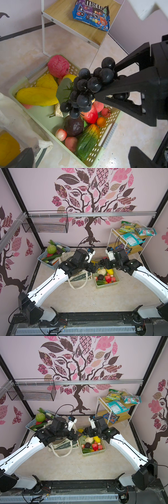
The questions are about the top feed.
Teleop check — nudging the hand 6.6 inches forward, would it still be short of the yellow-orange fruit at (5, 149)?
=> No.
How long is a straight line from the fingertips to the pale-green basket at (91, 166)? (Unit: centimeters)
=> 21.4 centimeters.
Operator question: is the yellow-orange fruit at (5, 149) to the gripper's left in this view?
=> Yes.
